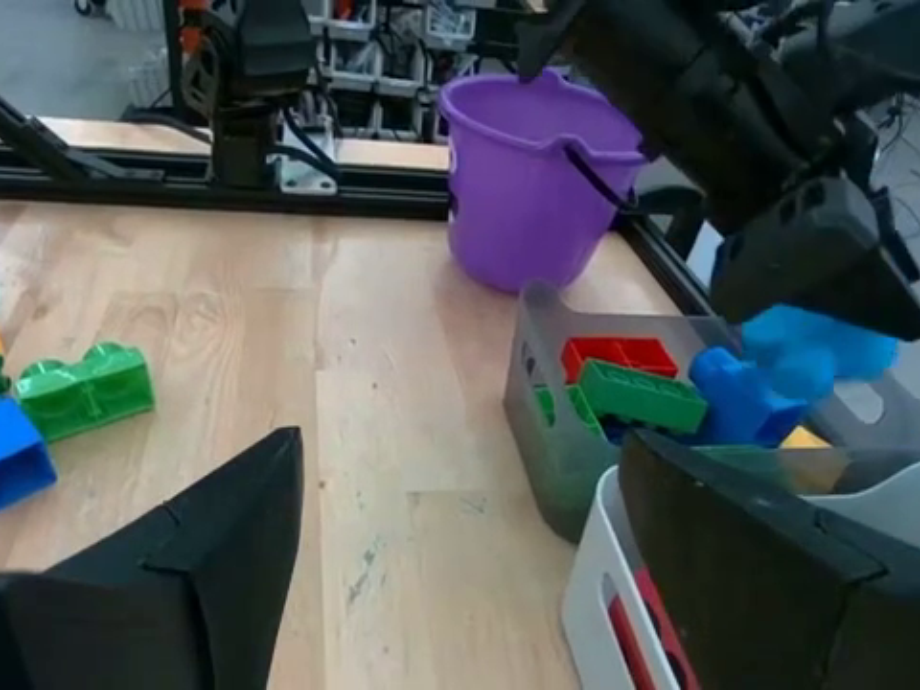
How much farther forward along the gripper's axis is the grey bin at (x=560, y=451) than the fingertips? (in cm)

16.4

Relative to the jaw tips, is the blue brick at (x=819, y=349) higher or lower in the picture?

Higher.

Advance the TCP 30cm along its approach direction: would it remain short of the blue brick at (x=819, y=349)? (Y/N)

N.

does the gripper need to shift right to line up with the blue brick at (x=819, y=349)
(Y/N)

Y.

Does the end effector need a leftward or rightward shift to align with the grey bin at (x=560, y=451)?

right

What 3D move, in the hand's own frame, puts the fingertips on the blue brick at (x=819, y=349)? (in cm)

18.5 right / 4.8 down / 17.9 forward

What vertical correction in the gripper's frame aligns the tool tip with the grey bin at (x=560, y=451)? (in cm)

9.3 down

